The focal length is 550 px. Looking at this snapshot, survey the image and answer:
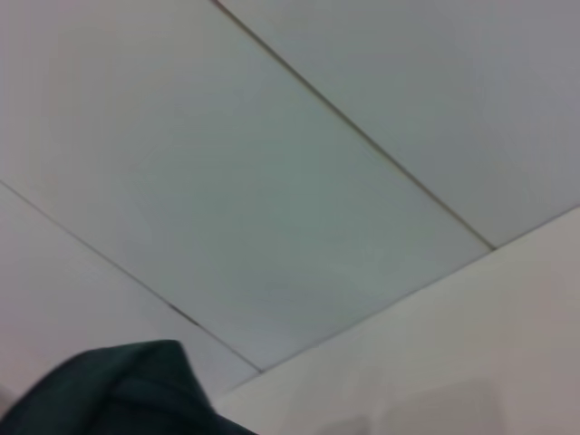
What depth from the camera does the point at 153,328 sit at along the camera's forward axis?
2.416 feet

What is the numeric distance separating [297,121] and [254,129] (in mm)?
41

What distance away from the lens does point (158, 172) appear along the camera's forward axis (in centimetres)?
52.9

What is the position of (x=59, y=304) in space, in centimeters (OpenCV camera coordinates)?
(-33.6, 12.1, 78.5)

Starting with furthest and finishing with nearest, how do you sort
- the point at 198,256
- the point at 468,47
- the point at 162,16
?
the point at 198,256, the point at 162,16, the point at 468,47

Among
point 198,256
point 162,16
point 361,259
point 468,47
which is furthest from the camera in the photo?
point 198,256

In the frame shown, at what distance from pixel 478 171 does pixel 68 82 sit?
35.7cm

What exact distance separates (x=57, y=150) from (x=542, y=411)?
48.7cm

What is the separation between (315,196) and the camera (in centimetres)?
48.3

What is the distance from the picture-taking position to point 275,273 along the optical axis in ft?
1.895

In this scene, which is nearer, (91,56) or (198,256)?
(91,56)

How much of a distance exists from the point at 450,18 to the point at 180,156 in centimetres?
26.7

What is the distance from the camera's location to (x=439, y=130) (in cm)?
39.9

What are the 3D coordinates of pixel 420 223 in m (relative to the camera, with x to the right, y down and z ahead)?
(0.105, 0.003, 0.465)

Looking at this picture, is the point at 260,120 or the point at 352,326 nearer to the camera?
the point at 260,120

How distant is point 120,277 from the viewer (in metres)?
0.682

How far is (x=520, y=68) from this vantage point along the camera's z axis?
0.351 meters

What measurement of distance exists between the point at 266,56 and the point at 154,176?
0.632 ft

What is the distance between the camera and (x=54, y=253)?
2.283 feet

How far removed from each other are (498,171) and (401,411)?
0.665 ft

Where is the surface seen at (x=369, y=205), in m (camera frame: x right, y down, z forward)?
(0.063, -0.012, 0.470)

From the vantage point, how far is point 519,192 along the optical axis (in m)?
0.413

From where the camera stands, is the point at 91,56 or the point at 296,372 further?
the point at 296,372
